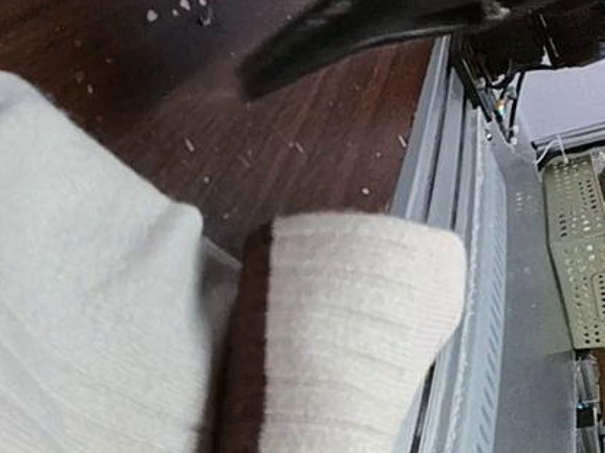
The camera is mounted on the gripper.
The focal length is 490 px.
Where along the depth axis is point [85, 258], counting from the camera? No need to be exact. Answer: I'd say 7 cm.
What distance separates point [579, 206] from the camera? No need to be exact. Answer: 59 cm.
Measured from the camera, is point [602, 201] farther than point [180, 261]? Answer: yes
Compute the depth of point [563, 117] in camera coordinates. No need to be exact. Answer: Around 66 cm.
closer to camera: point [0, 16] or point [397, 123]? Answer: The closer one is point [0, 16].
I need the actual distance from point [0, 16] to point [579, 206], not the on-screen one. No need to be exact. Answer: ~67 cm
What is the Euclidean distance between point [85, 258] and point [180, 261]? No need to be exact. Answer: They're about 2 cm apart.
